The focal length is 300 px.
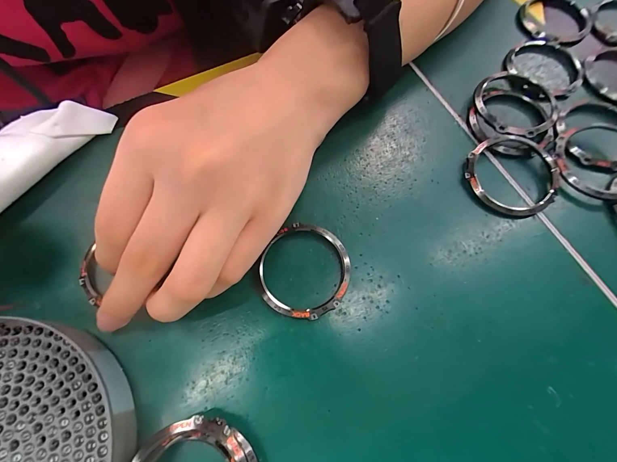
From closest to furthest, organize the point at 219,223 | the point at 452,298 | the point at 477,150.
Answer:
the point at 219,223 → the point at 452,298 → the point at 477,150

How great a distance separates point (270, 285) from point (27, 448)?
0.114 meters

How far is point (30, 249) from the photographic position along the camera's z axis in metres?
0.170

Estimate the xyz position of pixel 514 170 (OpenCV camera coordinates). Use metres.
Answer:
(0.118, -0.035, 0.175)

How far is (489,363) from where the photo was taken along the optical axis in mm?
135

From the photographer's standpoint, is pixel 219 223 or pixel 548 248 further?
pixel 548 248

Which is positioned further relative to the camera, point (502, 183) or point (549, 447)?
point (502, 183)

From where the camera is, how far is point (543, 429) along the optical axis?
0.422 ft

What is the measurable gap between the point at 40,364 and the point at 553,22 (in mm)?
366

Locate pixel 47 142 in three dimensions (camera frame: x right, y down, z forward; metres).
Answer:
(-0.141, -0.048, 0.164)

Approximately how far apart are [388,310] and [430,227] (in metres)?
0.051

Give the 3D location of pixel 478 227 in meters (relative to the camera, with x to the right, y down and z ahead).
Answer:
(0.089, -0.002, 0.160)

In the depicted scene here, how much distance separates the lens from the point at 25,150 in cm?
16.0

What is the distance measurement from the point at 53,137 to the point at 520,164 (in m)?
0.264

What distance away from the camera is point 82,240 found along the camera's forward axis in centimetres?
18.4

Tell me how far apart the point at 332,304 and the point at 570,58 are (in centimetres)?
22.7

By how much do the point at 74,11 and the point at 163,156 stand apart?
17.9 centimetres

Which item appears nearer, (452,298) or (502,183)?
(452,298)

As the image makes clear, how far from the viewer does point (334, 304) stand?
0.146 metres

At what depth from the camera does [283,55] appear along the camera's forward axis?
5.92 inches

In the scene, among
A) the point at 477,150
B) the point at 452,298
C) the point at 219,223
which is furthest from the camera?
the point at 477,150

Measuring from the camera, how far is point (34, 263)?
17.2 centimetres

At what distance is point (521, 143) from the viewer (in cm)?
17.3
